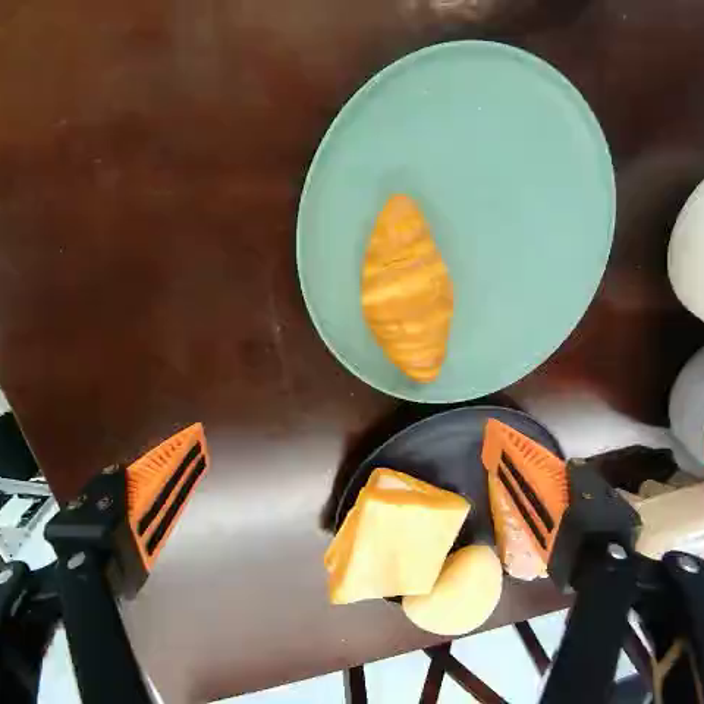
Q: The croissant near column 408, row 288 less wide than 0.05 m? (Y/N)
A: N.
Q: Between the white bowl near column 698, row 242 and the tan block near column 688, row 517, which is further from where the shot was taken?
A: The tan block.
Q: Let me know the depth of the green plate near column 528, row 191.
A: Around 0.270 m.
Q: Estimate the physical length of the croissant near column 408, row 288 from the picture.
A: Around 0.130 m.
